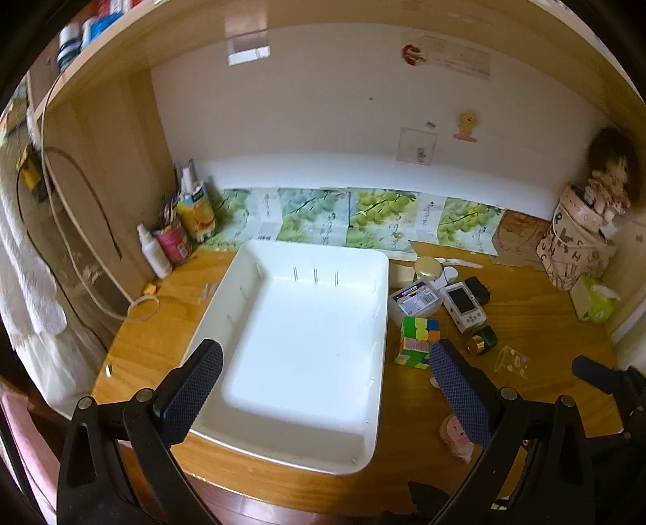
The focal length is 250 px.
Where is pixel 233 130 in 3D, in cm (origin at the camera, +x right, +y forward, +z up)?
(-18.6, 42.7, 28.7)

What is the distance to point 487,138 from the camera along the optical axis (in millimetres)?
349

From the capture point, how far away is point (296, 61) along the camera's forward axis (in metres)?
0.32

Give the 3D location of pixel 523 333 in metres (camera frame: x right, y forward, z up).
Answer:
(0.374, 0.343, -0.119)

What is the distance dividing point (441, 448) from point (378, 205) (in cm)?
46.9

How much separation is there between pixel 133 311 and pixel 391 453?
54.8cm

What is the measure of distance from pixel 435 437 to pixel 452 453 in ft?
0.12

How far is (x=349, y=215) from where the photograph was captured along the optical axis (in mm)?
544

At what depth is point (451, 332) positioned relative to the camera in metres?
0.37

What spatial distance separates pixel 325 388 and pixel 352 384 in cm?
3.9

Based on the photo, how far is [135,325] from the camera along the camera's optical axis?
1.295ft

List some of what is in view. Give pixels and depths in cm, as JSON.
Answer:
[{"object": "empty white bin", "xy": [307, 335], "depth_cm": 37.9}]

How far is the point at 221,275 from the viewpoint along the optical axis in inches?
18.96

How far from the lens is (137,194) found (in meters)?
0.39

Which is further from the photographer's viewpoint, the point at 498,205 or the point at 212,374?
the point at 498,205

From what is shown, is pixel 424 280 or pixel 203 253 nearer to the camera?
pixel 424 280

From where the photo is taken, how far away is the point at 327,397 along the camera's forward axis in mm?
310

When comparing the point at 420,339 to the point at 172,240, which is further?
the point at 172,240
